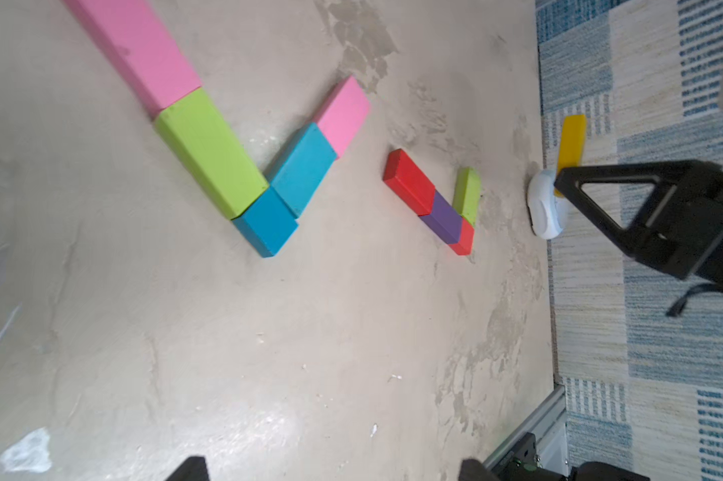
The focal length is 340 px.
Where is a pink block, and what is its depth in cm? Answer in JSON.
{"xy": [119, 19], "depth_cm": 15.1}
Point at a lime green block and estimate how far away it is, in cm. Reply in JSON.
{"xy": [193, 128], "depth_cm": 17.4}
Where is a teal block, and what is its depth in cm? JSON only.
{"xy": [297, 170], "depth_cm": 22.0}
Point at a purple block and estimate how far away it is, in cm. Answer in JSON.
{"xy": [445, 221], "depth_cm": 34.4}
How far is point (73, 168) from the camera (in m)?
0.151
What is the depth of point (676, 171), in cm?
23.0
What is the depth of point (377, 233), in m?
0.290
